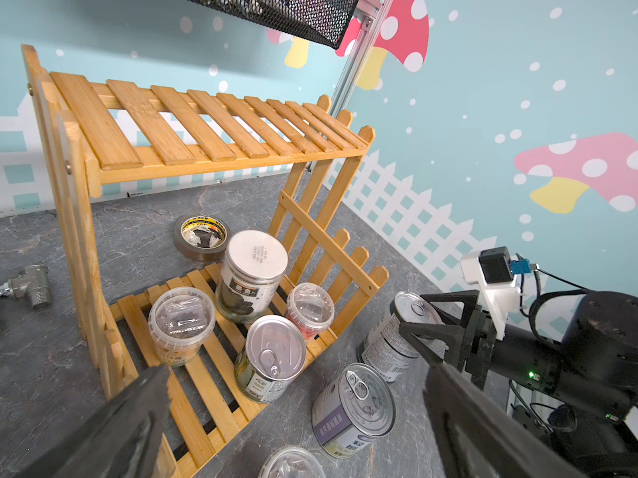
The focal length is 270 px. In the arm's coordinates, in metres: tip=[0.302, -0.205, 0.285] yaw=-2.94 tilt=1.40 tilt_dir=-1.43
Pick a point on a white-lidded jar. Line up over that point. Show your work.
White-lidded jar: pixel (182, 314)
Spot straight below the gripper: below the image
Error right in the image ~ -0.068 m
Error up in the image ~ 0.141 m
Image right, in the arm's axes = (cos(yaw), sin(yaw)) = (cos(-2.94), sin(-2.94)) = (-0.980, -0.200)
Image up, in the arm's axes = (-sin(yaw), cos(yaw)) = (0.200, -0.980)
Move = error right * image right + error up * image up = -0.068 * (-0.980, -0.200) + 0.141 * (0.200, -0.980) = (0.095, -0.125) m
New position = tip + move = (0.302, -0.205) + (0.095, -0.125) = (0.397, -0.330) m
Length of the move = sqrt(0.095**2 + (-0.125)**2) = 0.157 m
Lined up already (within 0.02 m)? 0.157 >= 0.02, so no
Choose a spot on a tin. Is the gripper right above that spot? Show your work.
Tin: pixel (352, 409)
Spot straight below the gripper: below the image
Error right in the image ~ 0.137 m
Error up in the image ~ 0.079 m
Image right, in the arm's axes = (cos(yaw), sin(yaw)) = (cos(-2.94), sin(-2.94)) = (-0.980, -0.200)
Image up, in the arm's axes = (-sin(yaw), cos(yaw)) = (0.200, -0.980)
Move = error right * image right + error up * image up = 0.137 * (-0.980, -0.200) + 0.079 * (0.200, -0.980) = (-0.118, -0.105) m
New position = tip + move = (0.302, -0.205) + (-0.118, -0.105) = (0.184, -0.310) m
Length of the move = sqrt((-0.118)**2 + (-0.105)**2) = 0.158 m
Lined up (within 0.02 m)? 0.158 >= 0.02, so no
